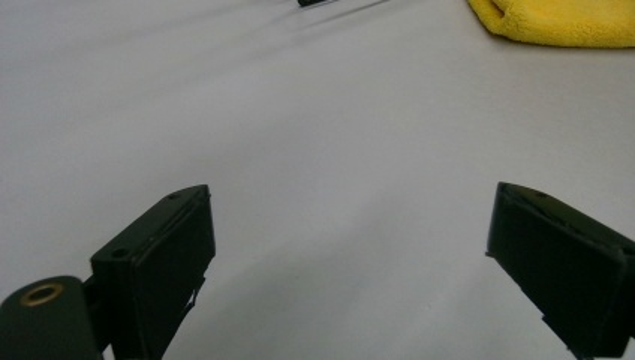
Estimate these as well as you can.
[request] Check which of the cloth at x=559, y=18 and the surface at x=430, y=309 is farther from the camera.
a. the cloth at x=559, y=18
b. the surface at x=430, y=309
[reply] a. the cloth at x=559, y=18
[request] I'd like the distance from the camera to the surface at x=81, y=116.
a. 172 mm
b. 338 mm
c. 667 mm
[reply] a. 172 mm
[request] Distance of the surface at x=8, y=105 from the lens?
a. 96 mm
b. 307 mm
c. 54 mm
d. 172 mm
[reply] d. 172 mm
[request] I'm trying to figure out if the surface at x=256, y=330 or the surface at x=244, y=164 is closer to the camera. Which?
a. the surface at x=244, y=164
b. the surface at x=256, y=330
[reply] b. the surface at x=256, y=330
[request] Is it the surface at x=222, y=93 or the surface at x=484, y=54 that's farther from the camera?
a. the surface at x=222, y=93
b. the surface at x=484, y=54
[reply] b. the surface at x=484, y=54
